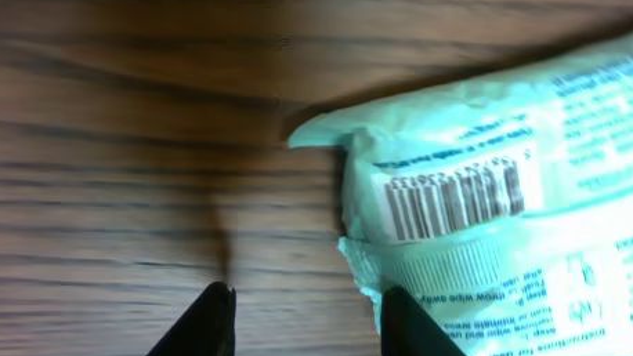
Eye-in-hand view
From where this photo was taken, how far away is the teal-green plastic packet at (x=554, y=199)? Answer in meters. Roughly 0.107 m
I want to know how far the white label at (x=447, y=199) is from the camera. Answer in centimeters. Roughly 10.2 cm
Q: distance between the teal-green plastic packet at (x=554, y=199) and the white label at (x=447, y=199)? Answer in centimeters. Roughly 2.8 cm
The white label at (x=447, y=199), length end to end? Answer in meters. Roughly 0.039 m
